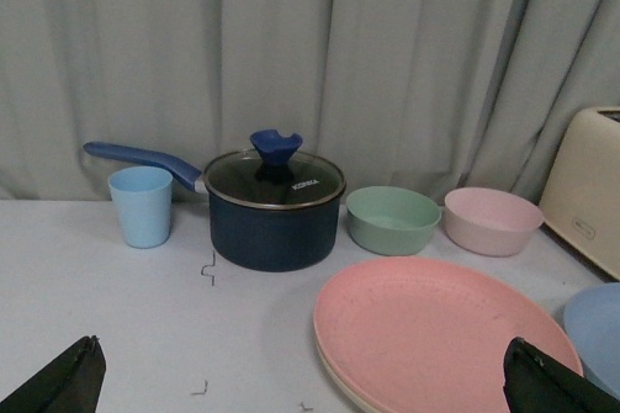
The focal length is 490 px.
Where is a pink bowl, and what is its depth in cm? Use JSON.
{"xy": [483, 229], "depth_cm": 59.6}
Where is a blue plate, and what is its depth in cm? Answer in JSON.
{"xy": [603, 316], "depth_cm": 51.4}
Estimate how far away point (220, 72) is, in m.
0.60
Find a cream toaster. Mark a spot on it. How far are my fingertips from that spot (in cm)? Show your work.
Where the fingertips would meet: at (291, 341), depth ≈ 10.2 cm
Cream toaster: at (592, 196), depth ≈ 58.7 cm
Ahead = object depth - fingertip depth = 58.7 - 10.2 = 48.5 cm
Right of the fingertips ≈ 40.5 cm
Down from the fingertips ≈ -7.1 cm
Distance = √(ahead² + right² + down²) = √(48.5² + 40.5² + (-7.1)²) = 63.6 cm
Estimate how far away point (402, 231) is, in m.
0.58
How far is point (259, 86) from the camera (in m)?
0.60
